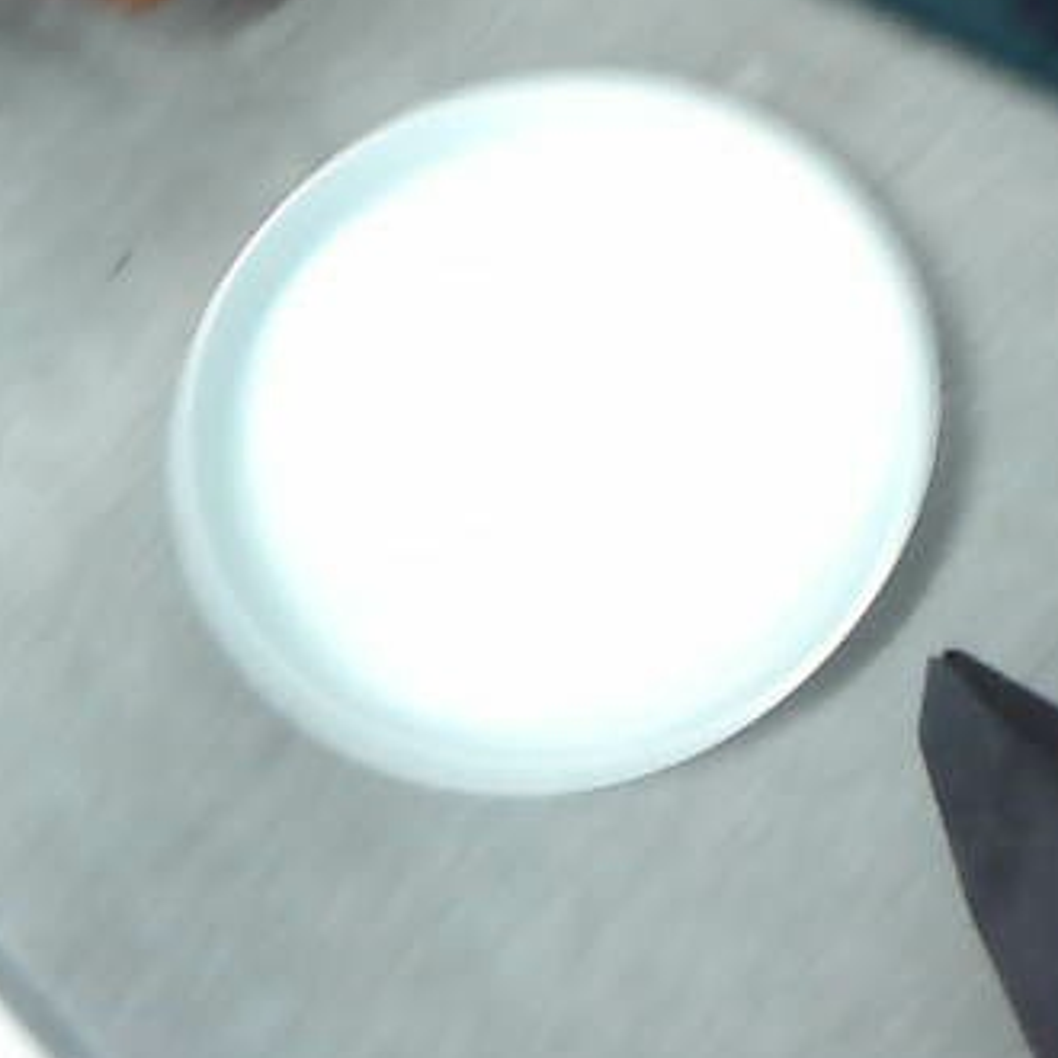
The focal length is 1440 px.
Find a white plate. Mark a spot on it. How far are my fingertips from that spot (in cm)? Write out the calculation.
Where the fingertips would meet: at (425, 701), depth ~ 12.3 cm
White plate: at (556, 415), depth ~ 36.3 cm
Forward = object depth - fingertip depth = 36.3 - 12.3 = 24.0 cm
Right of the fingertips ~ 3.5 cm
Down from the fingertips ~ -1.4 cm
Total distance = sqrt(forward**2 + right**2 + down**2) = sqrt(24.0**2 + 3.5**2 + (-1.4)**2) = 24.3 cm
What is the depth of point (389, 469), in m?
0.370
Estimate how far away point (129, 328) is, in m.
0.415
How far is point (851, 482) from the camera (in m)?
0.333
